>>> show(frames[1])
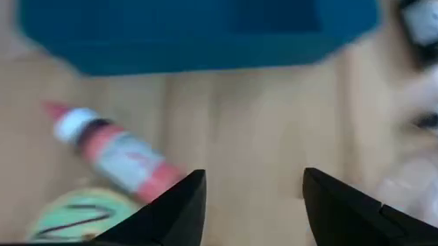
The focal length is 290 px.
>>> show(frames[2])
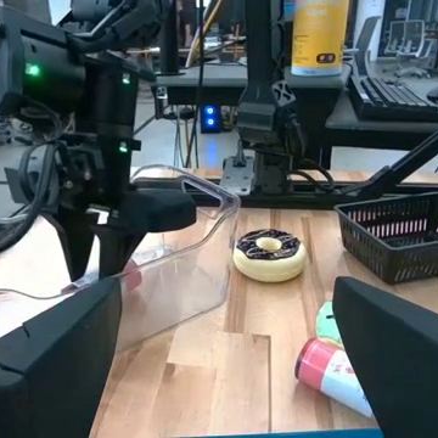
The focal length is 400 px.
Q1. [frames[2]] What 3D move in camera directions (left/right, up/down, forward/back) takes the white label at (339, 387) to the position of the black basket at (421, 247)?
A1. 123 millimetres to the right, then 91 millimetres up, then 113 millimetres forward

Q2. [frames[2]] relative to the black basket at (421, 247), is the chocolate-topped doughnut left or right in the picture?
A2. left

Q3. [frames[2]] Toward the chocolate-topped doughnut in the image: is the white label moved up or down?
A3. up

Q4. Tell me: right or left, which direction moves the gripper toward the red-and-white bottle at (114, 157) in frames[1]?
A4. left

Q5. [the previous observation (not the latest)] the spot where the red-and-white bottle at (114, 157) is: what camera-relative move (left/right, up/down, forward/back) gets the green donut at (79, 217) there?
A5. 21 millimetres to the right, then 40 millimetres up, then 7 millimetres forward

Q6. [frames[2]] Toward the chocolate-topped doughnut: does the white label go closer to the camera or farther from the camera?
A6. farther

